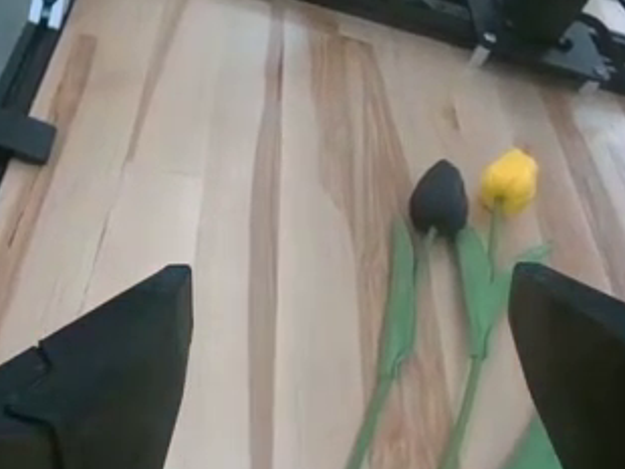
From the lens, the green stem seen at (446, 467) is about 29.6 centimetres away.
The range from the camera to the yellow tulip is 40.1 centimetres.
The real-world width of the yellow tulip is close to 4.3 centimetres.
